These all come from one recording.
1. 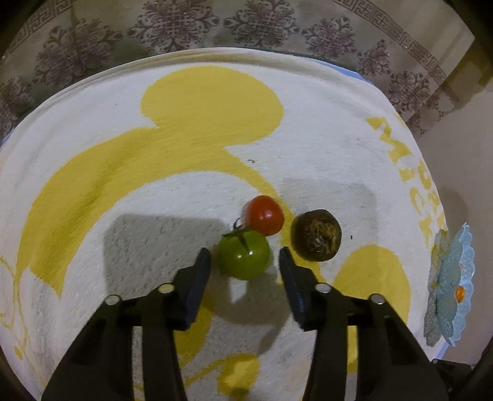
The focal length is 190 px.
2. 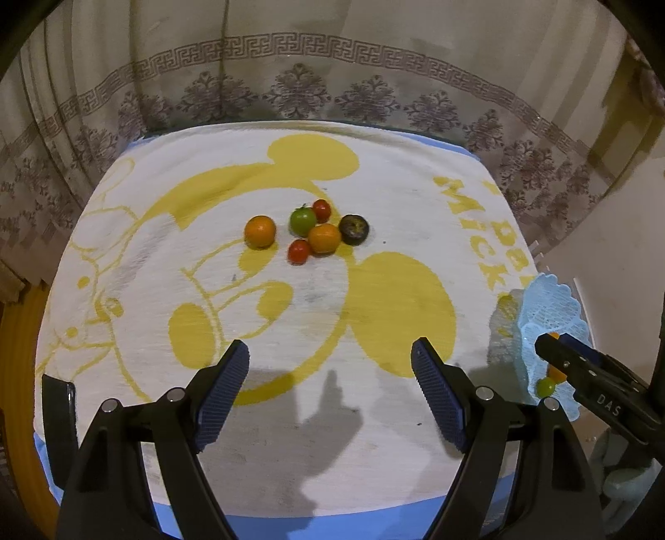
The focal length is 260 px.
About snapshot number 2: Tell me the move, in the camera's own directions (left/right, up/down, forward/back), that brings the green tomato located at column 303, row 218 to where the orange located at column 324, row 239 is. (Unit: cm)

2.5 right / 2.7 down / 1.3 back

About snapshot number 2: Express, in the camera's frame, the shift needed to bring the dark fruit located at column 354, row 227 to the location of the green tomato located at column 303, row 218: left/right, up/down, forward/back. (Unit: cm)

6.1 left / 1.0 up / 1.0 back

